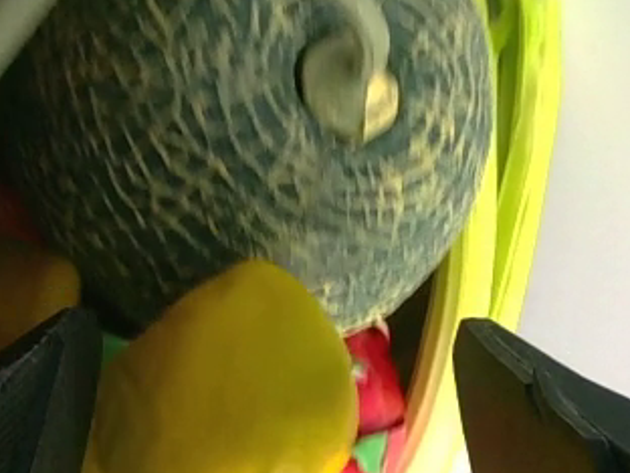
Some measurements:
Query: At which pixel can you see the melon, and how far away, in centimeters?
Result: 231,83, 14 centimetres
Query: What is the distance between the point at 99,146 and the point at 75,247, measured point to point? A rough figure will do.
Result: roughly 3 centimetres
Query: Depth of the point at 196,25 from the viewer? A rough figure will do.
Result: roughly 14 centimetres
